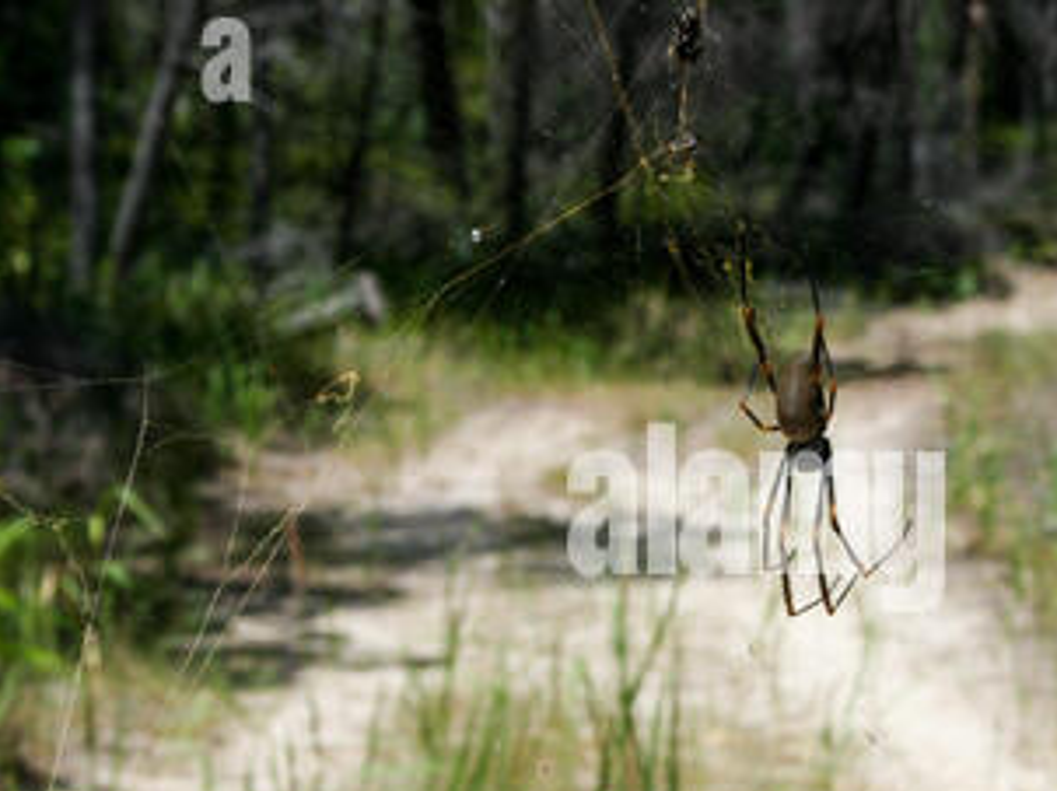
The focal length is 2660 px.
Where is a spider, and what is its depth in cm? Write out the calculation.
Pixel: (803, 453)
Endpoints: (747, 264), (831, 610)
Size in pixels = sqrt((831 - 747)^2 + (610 - 264)^2) = 356 px
Actual size ≈ 10.0 cm
Depth = focal length * actual size / size in pixels = 2660 * 10.0 / 356 = 74.7 cm
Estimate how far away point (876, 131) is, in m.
0.950
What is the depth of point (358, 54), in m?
0.999
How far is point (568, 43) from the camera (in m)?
0.869
